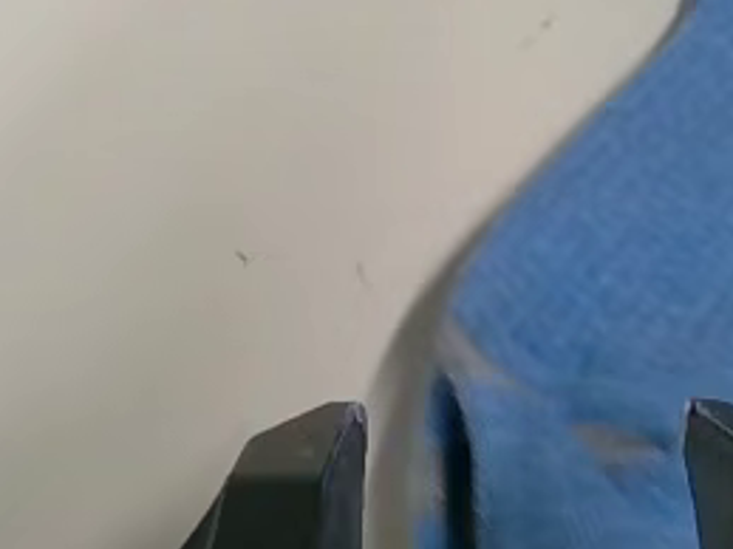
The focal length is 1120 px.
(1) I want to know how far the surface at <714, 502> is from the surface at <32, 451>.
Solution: It comes to 83 millimetres.
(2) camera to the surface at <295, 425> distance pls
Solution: The camera is 90 millimetres from the surface at <295, 425>.
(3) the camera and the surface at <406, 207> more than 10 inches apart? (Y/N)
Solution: N
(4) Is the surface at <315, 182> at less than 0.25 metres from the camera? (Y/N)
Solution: Y
